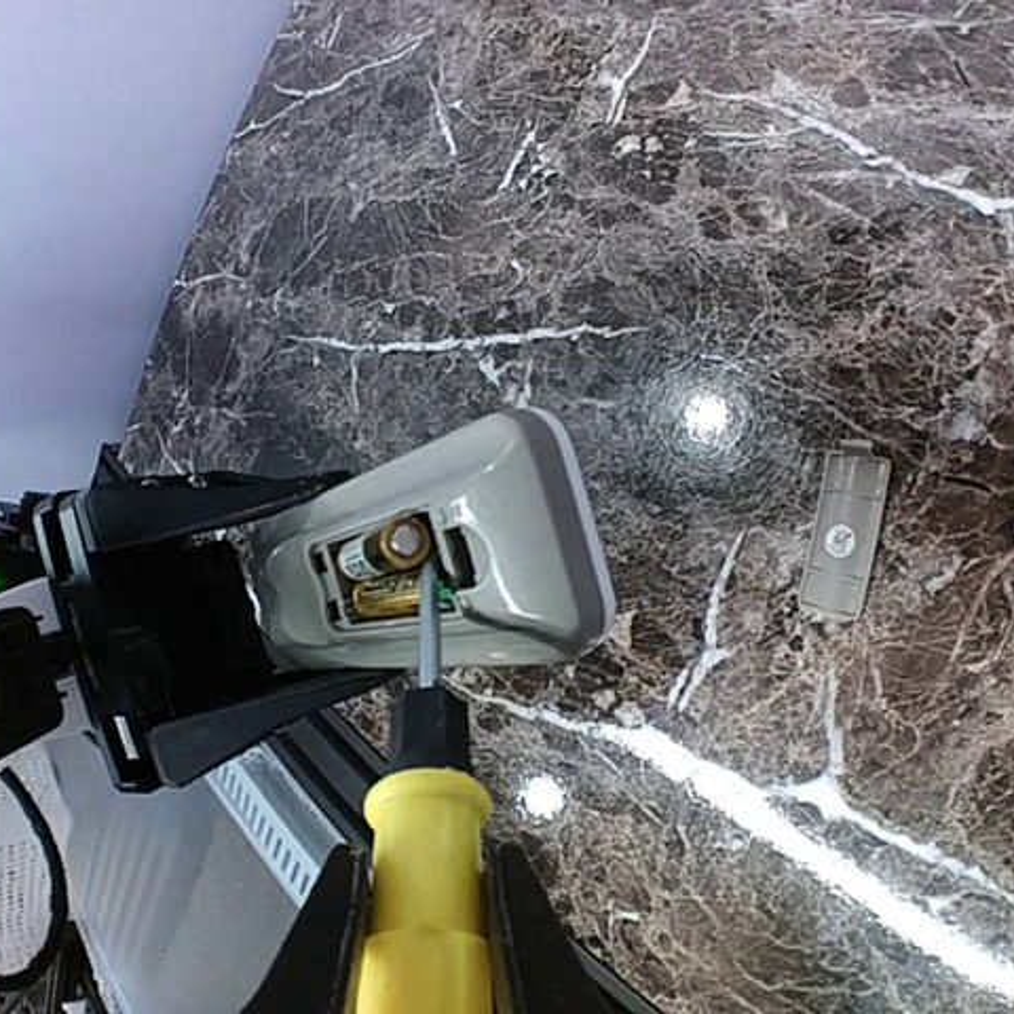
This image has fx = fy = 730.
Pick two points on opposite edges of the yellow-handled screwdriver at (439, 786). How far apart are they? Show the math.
Real size: about 1.6 cm
Edges: (374, 786), (482, 786)
Size in the image = 482 - 374 = 108 px
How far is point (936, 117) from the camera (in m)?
0.201
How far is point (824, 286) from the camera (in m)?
0.234
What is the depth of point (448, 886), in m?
0.079
